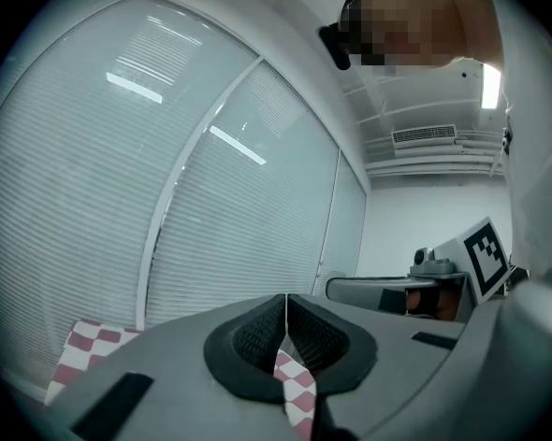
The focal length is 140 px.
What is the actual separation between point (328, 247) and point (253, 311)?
122.7cm

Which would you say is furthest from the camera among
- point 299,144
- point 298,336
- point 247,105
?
point 299,144

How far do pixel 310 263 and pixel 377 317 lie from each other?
1.027 m

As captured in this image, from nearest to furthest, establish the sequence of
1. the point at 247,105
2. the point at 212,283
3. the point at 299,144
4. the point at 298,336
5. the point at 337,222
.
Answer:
the point at 298,336 → the point at 212,283 → the point at 247,105 → the point at 299,144 → the point at 337,222

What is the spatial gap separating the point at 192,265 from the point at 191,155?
0.443 metres

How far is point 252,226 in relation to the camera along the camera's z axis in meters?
0.700

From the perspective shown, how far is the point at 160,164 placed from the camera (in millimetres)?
424

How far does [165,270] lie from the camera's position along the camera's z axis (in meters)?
0.444

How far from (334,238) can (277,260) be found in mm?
700

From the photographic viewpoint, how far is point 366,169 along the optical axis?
1971 mm

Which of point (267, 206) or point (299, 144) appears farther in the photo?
point (299, 144)

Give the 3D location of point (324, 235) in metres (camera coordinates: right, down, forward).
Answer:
(0.407, 0.130, 1.144)

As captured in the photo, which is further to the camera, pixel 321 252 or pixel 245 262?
pixel 321 252

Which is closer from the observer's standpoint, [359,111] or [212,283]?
[212,283]

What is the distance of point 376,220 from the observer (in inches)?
74.39

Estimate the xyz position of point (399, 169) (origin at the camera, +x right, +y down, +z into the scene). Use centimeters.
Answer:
(181.7, -78.4, 161.3)

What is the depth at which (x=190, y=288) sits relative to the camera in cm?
50.1

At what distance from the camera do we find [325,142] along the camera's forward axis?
1157 millimetres

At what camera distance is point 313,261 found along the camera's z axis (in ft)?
3.468

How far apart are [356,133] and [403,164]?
2.786ft

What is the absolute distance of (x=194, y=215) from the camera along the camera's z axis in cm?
52.4

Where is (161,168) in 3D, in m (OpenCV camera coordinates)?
(-0.421, -0.192, 0.428)

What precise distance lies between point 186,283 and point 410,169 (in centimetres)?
269.4
